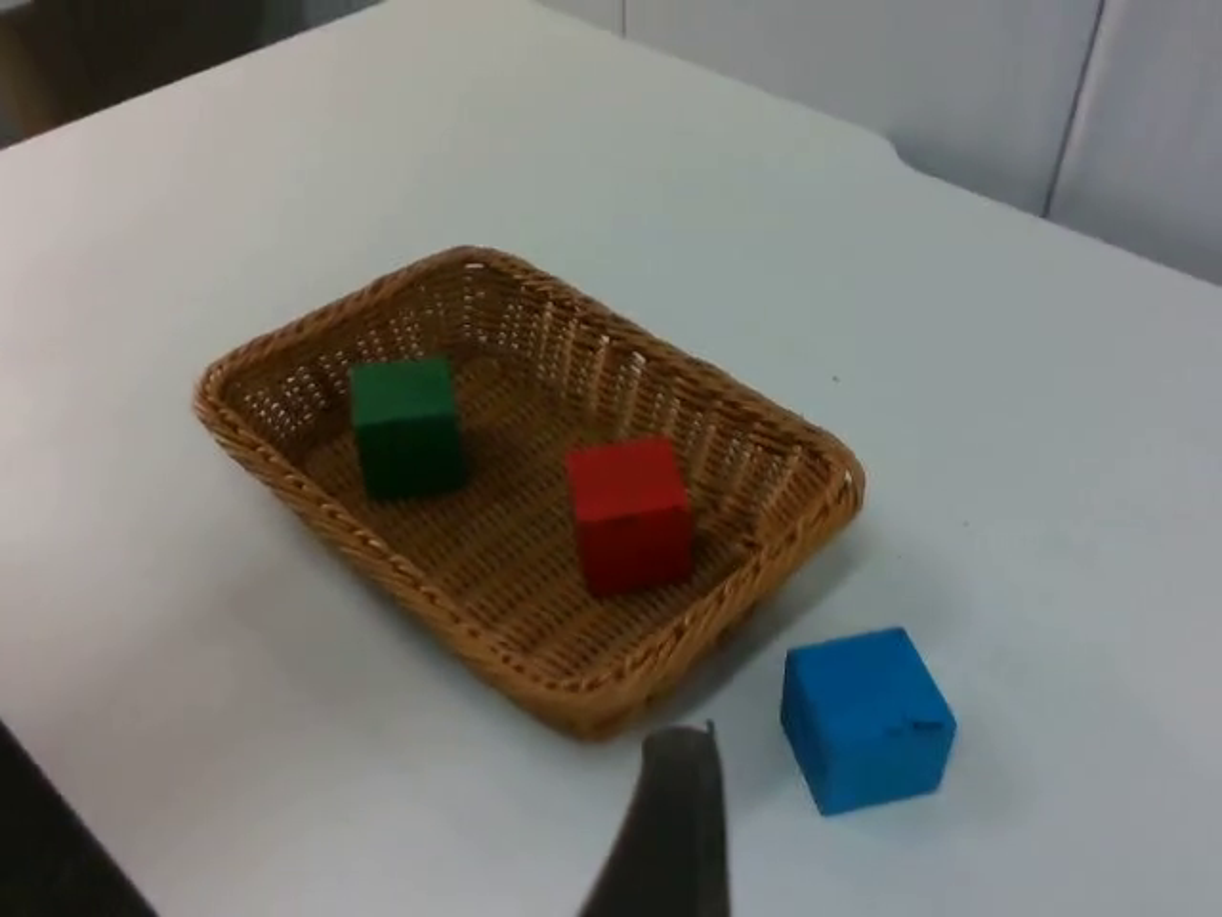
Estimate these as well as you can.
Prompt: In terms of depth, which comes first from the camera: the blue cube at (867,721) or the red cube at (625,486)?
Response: The blue cube

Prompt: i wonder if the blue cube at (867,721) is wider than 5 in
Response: Nope

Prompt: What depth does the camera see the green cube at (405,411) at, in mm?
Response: Around 555 mm

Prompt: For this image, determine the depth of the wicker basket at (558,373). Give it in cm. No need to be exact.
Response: Around 63 cm

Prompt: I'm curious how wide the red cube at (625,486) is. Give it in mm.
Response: Around 49 mm

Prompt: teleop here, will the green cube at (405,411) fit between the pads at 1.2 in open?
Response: Nope

